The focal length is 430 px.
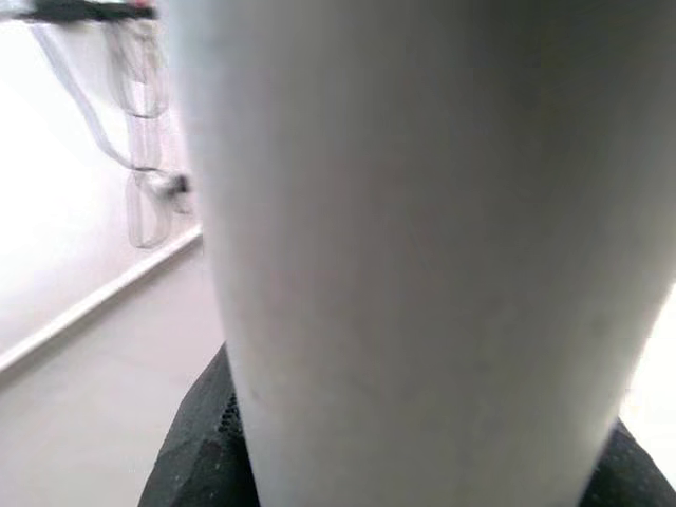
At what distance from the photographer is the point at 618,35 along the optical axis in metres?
0.080

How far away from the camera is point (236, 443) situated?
0.076 metres

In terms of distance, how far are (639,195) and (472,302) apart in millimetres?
44

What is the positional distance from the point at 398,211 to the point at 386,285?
0.046ft

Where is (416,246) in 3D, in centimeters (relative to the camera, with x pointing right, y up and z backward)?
(1.4, 0.1, -8.0)

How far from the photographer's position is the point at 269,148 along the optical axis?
0.295 feet

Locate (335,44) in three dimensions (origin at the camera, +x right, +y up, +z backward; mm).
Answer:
(-1, 40, -82)

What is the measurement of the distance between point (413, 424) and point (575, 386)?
0.033 metres

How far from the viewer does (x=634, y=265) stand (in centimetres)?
9.1

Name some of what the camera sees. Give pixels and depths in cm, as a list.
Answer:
- leg (423, 242): 8.0 cm

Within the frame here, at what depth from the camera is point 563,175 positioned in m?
0.081

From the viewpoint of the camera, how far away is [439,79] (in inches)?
3.08

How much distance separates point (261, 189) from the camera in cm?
9.1

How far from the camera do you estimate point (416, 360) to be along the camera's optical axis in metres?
0.080
